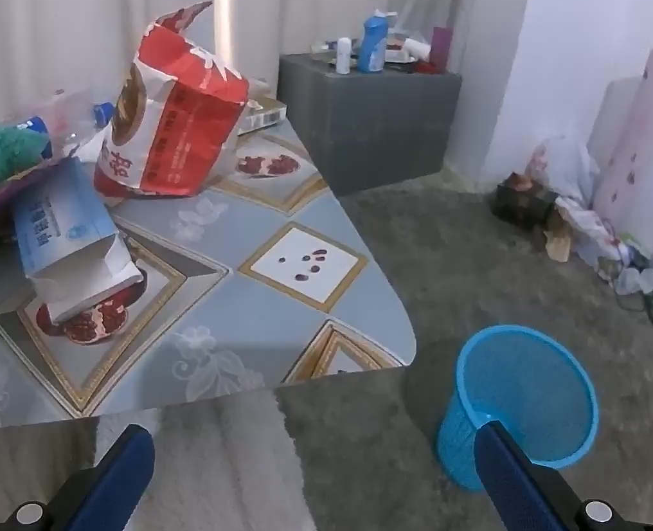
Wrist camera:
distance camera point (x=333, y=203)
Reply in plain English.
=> About 36.7 cm from the camera.
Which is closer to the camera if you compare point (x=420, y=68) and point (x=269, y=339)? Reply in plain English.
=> Should be point (x=269, y=339).
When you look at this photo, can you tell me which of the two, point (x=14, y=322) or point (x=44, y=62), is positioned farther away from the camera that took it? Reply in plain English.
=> Point (x=44, y=62) is further.
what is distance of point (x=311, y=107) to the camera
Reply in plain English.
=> Approximately 112.8 cm.
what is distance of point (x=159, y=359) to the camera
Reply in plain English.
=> It's 22.0 cm away.
